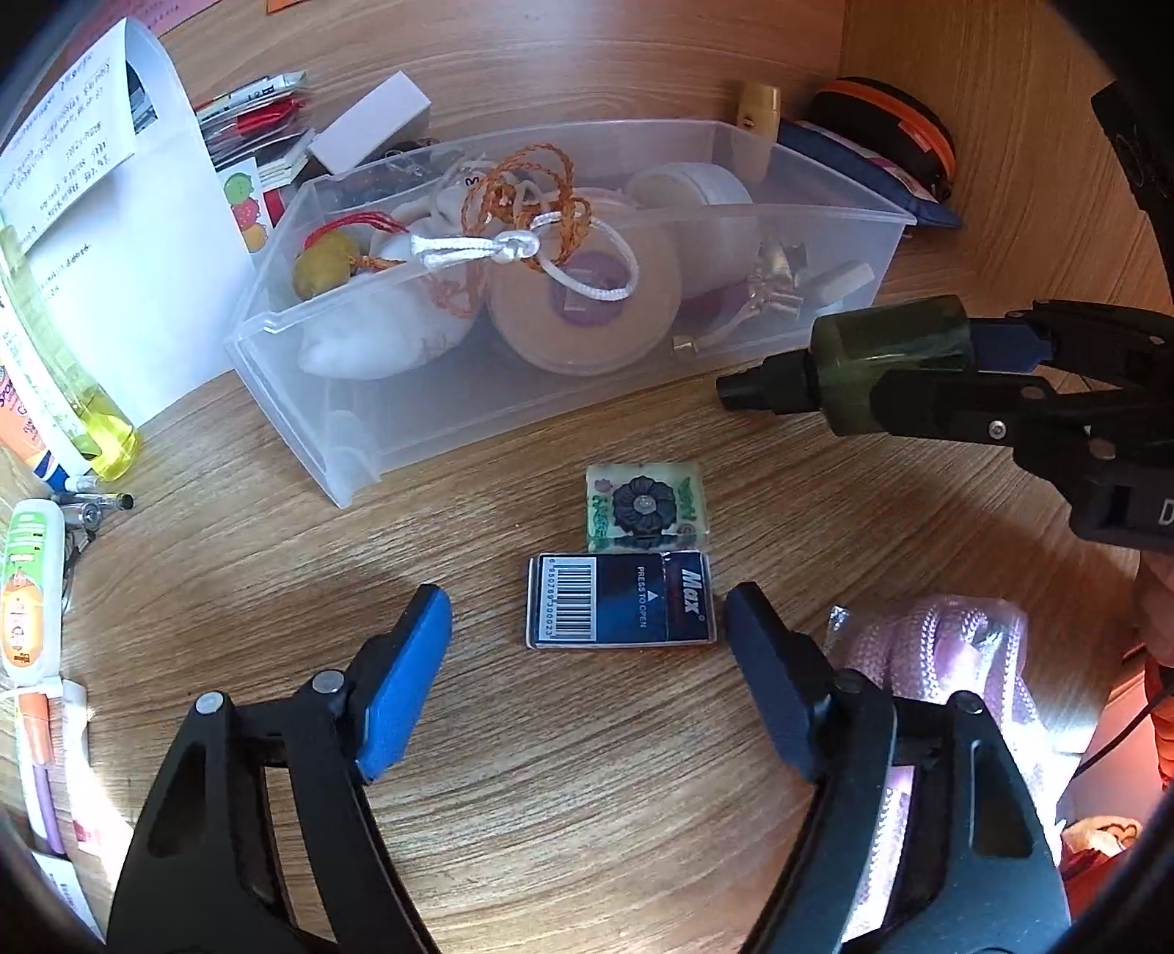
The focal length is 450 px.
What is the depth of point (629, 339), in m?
0.144
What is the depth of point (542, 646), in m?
0.112
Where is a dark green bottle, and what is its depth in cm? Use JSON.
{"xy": [881, 368], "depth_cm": 10.3}
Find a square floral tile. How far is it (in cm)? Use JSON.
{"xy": [644, 507], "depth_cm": 12.7}
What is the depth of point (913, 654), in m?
0.084
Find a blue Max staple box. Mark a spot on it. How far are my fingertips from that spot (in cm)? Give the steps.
Where the fingertips would meet: at (586, 593), depth ≈ 13.1 cm
Blue Max staple box: at (621, 600), depth ≈ 11.6 cm
Ahead = object depth - fingertip depth = 11.6 - 13.1 = -1.5 cm
Right of the fingertips ≈ 0.9 cm
Down from the fingertips ≈ -0.2 cm
Total distance = √(ahead² + right² + down²) = √((-1.5)² + 0.9² + (-0.2)²) = 1.8 cm
